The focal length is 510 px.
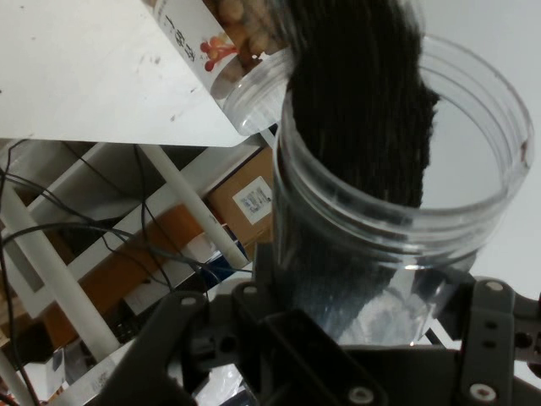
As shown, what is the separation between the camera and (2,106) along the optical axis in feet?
1.145

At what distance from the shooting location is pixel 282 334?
0.112m

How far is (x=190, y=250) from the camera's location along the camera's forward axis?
1355 millimetres

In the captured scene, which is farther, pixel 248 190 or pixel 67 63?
pixel 248 190

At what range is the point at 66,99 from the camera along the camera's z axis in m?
0.392

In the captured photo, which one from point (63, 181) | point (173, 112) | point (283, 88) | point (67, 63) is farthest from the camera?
point (63, 181)

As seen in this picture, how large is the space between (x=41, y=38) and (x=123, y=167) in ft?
3.643

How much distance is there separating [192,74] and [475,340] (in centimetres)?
43.3

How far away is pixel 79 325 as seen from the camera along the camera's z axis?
76.3 cm

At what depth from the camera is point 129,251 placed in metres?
1.410

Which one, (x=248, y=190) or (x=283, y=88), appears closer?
(x=283, y=88)

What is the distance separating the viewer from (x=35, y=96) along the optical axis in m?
0.364

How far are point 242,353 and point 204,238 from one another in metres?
1.226

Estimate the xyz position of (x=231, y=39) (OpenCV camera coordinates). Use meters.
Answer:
(-0.022, -0.091, 0.287)

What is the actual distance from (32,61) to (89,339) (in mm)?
529

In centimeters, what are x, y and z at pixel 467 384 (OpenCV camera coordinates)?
(3.7, 3.4, 9.6)

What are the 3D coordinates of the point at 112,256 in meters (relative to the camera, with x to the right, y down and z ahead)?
(-0.440, 0.151, 1.420)

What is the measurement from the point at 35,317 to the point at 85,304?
0.889 meters

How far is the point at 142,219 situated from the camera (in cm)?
136.5

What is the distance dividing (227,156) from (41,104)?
93.8 cm

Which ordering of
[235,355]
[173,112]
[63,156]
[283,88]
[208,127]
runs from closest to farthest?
[235,355], [283,88], [173,112], [208,127], [63,156]

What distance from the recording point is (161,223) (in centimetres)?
137.3

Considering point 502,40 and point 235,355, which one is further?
point 502,40
